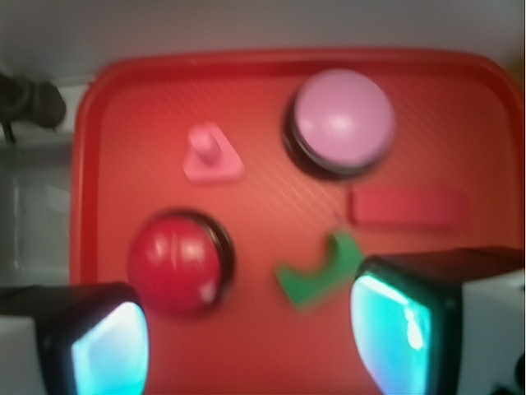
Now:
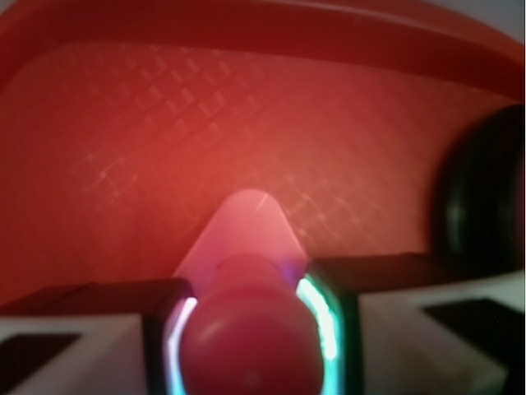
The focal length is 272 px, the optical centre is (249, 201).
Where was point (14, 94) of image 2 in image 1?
[118, 108]
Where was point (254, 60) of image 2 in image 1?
[218, 82]
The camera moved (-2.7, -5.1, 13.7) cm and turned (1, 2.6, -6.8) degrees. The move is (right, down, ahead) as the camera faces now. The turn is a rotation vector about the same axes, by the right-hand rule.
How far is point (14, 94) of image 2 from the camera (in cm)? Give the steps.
In image 1: (118, 108)
Lens distortion: too large to triangulate
Depth ≈ 9.4 cm
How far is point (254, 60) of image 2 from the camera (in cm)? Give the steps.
In image 1: (218, 82)
Lens distortion: small
With the camera's turn undone = (218, 82) rotated by (-1, -2.6, 6.8) degrees = (220, 83)
Parallax in x = 220 − 254 = -34 px
Pixels from centre = 220 − 249 = -29 px
Depth = (focal length × move right − pixels from centre × move ahead) ÷ parallax = (272 × (-2.7) − (-29) × 13.7) ÷ (-34) = (-734.4 − (-397.3)) ÷ (-34) = -337.1 ÷ (-34) = 9.9 cm
